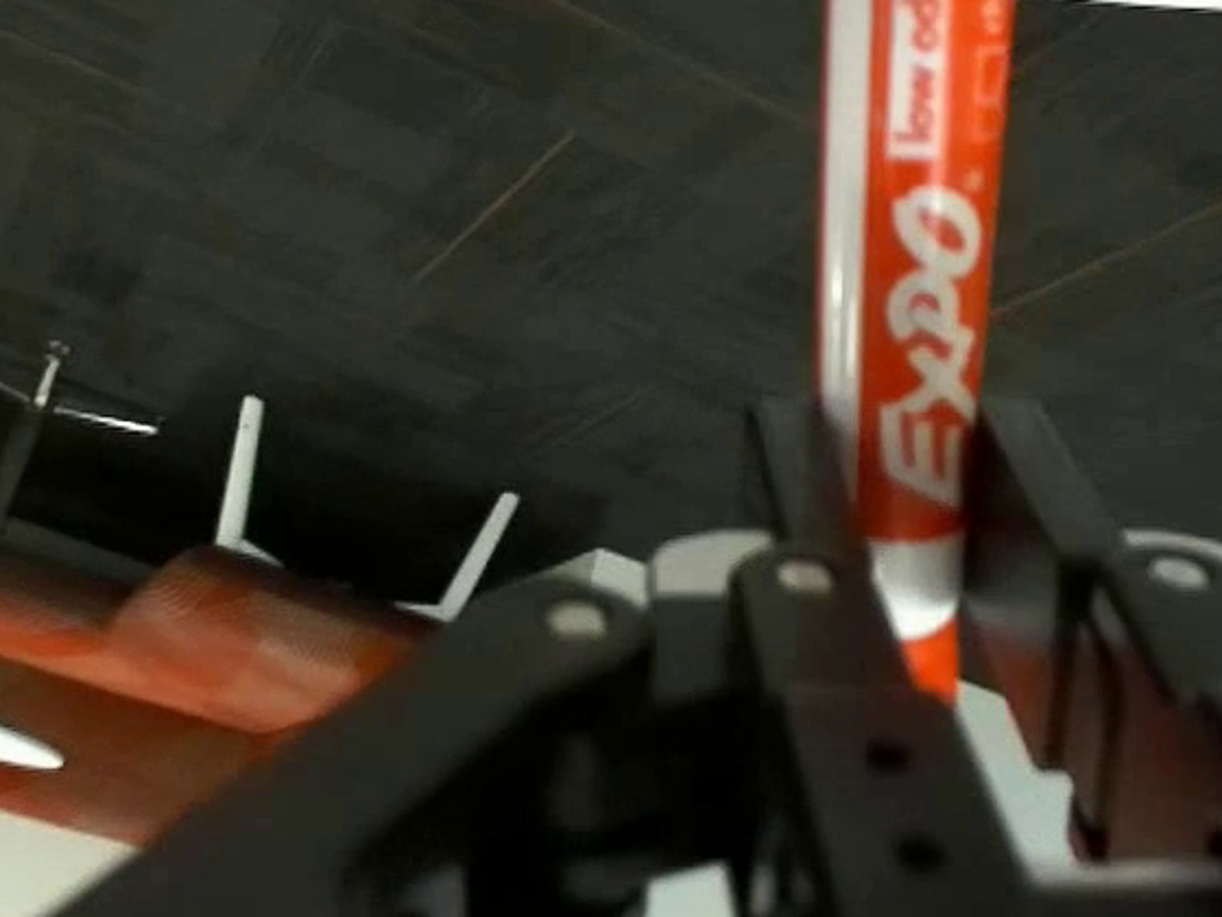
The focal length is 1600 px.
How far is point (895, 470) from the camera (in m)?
0.161
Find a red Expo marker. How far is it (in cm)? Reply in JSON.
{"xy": [937, 88], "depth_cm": 15.0}
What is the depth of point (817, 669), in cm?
11.3
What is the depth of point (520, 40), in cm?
217.2
